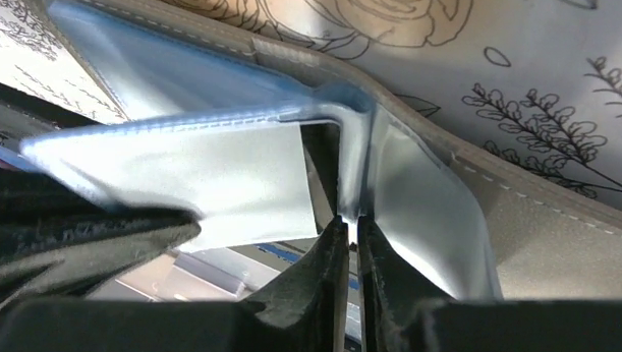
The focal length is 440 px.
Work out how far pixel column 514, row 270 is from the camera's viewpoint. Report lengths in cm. The camera is 10.8 cm from pixel column 514, row 270.
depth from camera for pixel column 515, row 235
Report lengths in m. About 0.095 m from the camera.
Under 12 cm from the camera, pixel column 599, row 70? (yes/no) yes
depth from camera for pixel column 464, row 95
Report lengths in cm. Roughly 7.5 cm from the viewpoint.
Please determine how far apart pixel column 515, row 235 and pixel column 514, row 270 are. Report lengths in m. The distance is about 0.018 m.
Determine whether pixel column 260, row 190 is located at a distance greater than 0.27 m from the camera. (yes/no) no
